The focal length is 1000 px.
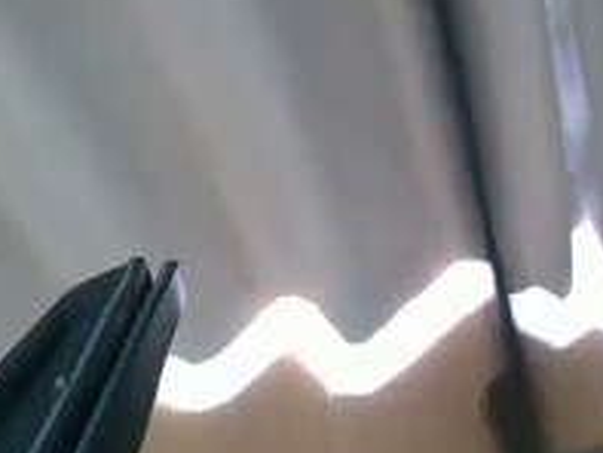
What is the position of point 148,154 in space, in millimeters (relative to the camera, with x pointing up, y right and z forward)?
(59, -126, 904)

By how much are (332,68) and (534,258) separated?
0.957ft

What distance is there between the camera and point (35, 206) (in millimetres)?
940

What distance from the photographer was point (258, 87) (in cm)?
86.2

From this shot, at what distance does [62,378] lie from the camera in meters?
0.12

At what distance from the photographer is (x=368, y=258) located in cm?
101.1

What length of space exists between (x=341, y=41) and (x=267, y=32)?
0.06 meters

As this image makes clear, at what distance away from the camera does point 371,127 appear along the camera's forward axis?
91.2 cm

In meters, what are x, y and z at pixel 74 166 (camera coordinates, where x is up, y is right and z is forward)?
(0.047, -0.184, 0.892)

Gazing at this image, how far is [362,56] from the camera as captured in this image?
860 millimetres

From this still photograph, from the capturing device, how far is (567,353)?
1.00 meters

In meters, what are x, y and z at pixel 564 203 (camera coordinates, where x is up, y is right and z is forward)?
(0.022, 0.247, 0.932)

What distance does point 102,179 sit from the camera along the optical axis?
0.90 meters

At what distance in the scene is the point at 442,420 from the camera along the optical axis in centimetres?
99.3
